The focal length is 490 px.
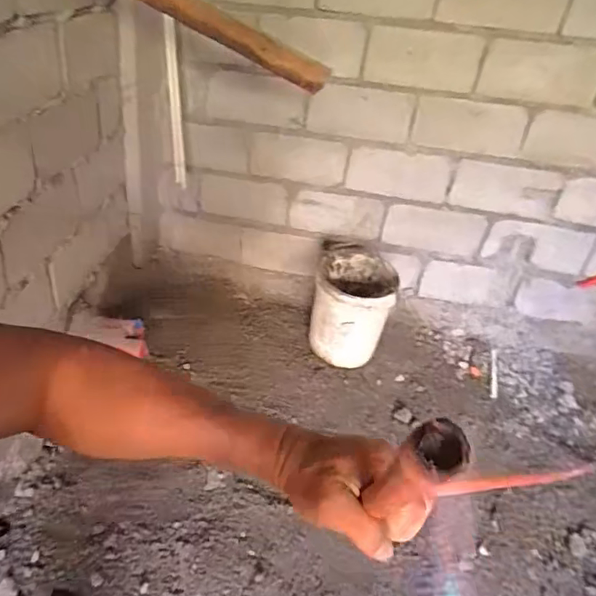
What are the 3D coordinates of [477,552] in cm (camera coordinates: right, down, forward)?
(47.2, 66.1, 147.7)

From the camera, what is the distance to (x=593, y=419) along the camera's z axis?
1.938 meters

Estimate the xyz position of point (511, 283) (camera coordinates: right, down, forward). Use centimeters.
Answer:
(87.6, -8.0, 212.5)

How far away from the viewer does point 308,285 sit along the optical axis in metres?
2.172

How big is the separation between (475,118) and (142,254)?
5.087 ft

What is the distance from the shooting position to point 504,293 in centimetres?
214.2

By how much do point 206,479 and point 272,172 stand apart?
1.156 metres

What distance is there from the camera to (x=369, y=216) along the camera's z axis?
2.031 m

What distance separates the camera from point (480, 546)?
1.490m

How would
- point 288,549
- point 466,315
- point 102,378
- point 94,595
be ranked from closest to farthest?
point 102,378
point 94,595
point 288,549
point 466,315

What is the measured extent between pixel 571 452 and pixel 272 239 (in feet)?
4.330

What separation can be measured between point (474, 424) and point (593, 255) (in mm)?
826

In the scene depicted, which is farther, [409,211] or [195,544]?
[409,211]

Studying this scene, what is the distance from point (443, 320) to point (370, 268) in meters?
0.433

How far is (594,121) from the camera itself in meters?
1.732

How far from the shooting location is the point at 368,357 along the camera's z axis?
6.222ft

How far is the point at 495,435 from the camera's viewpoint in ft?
5.945

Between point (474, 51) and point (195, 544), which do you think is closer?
point (195, 544)

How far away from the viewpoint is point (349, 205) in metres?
1.996

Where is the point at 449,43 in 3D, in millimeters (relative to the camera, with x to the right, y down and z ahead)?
(534, -906, 1660)

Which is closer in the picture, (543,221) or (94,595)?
(94,595)

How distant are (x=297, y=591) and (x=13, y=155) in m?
1.301

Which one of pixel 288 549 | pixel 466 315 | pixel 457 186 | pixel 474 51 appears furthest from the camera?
pixel 466 315
